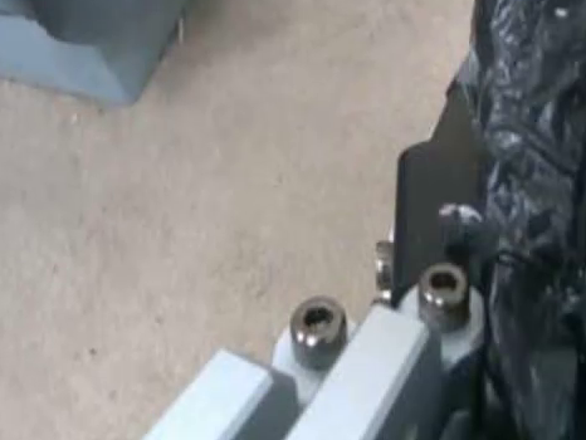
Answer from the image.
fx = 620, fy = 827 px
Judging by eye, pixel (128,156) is 59.4 cm from the camera.
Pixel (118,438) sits 48.8 cm from the camera.
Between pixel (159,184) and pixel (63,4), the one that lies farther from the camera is pixel (159,184).
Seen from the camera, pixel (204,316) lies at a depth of 50.6 cm.
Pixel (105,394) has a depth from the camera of 50.5 cm.
